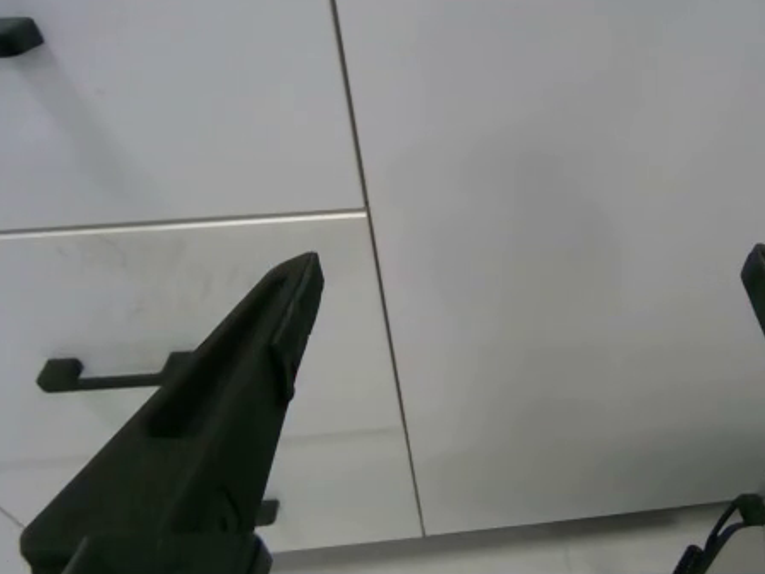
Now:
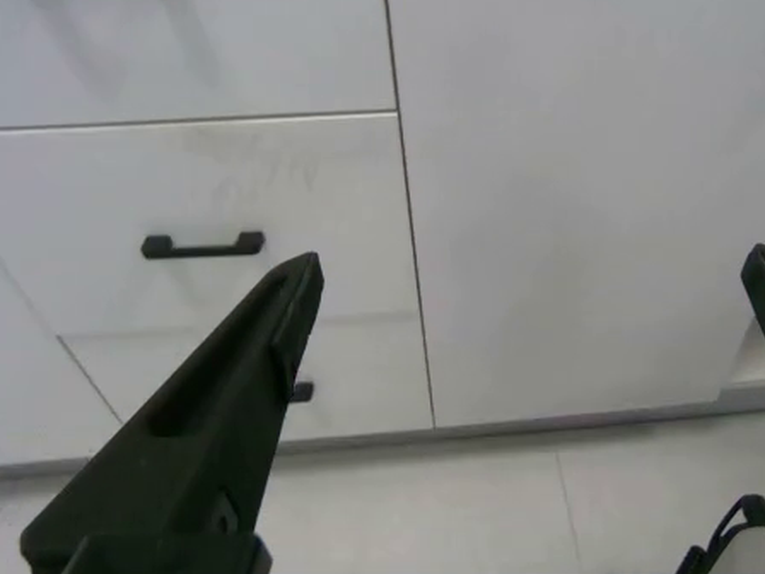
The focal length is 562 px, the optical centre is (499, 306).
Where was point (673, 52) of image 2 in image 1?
[735, 136]
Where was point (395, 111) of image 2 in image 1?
[363, 211]
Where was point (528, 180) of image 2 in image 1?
[539, 286]
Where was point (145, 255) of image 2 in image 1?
[46, 384]
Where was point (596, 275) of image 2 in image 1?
[620, 386]
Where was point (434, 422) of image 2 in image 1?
[423, 528]
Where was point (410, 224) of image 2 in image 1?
[389, 337]
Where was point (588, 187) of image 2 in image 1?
[614, 292]
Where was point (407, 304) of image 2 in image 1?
[387, 421]
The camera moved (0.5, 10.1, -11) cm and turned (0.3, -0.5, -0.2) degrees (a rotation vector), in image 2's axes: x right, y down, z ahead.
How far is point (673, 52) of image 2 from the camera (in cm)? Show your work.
Same point in image 1: (735, 136)
Lens distortion: small
With the camera's turn undone = (735, 136) rotated by (-0.3, 0.5, 0.2) degrees = (741, 139)
Parallax in y = 139 - 52 = 87 px
Pixels from centre = 139 - 306 = -167 px
Depth = (focal length * move down - pixels from centre * move ahead) / parallax = (562 * 10.1 - (-167) * (-11)) / 87 = (5676.2 - 1837) / 87 = 3839.2 / 87 = 44.1 cm
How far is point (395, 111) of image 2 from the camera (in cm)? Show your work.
Same point in image 1: (363, 211)
Lens distortion: small
With the camera's turn undone = (363, 211) rotated by (-0.3, 0.5, 0.2) degrees = (369, 214)
Parallax in y = 214 - 111 = 103 px
Pixels from centre = 214 - 306 = -92 px
Depth = (focal length * move down - pixels from centre * move ahead) / parallax = (562 * 10.1 - (-92) * (-11)) / 103 = (5676.2 - 1012) / 103 = 4664.2 / 103 = 45.3 cm
